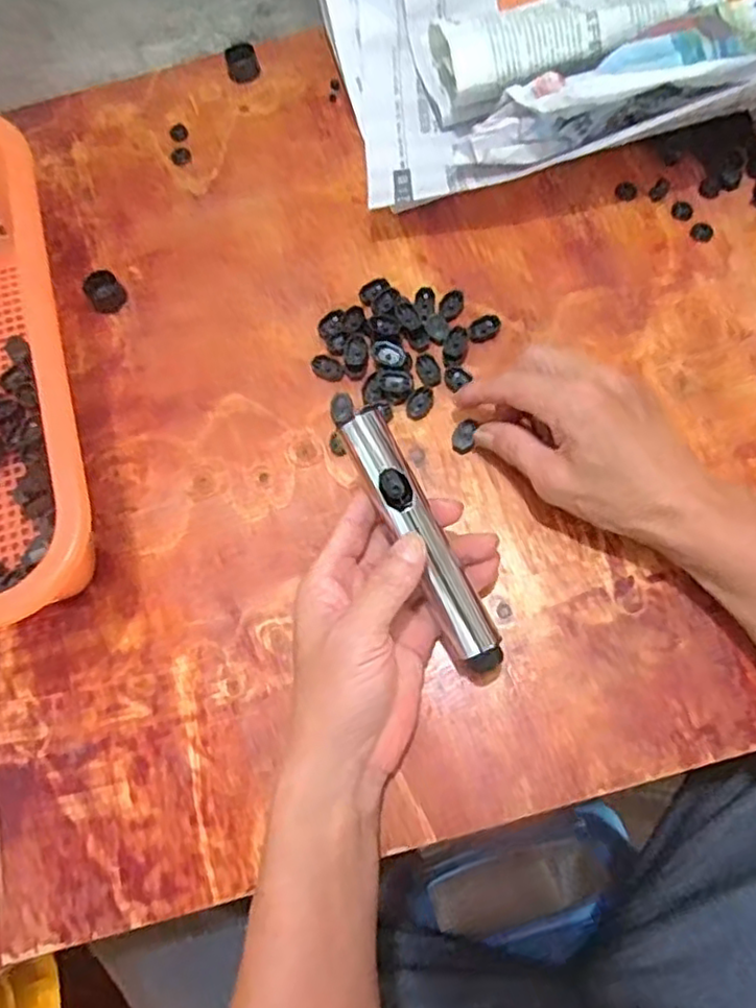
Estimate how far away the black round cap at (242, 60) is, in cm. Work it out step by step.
Edge pixels: (236, 43), (248, 83)
Actual span ~ 3.4 cm
Apparent span = sqrt((248 - 236)**2 + (83 - 43)**2) = 42 px
Focal length ~ 680 px
Distance = focal length * actual span / apparent span = 680 * 3.4 / 42 = 55.0 cm
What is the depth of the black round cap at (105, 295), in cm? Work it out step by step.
Edge pixels: (92, 272), (118, 312)
Actual span ~ 3.4 cm
Apparent span = sqrt((118 - 92)**2 + (312 - 272)**2) = 48 px
Distance = focal length * actual span / apparent span = 680 * 3.4 / 48 = 48.2 cm
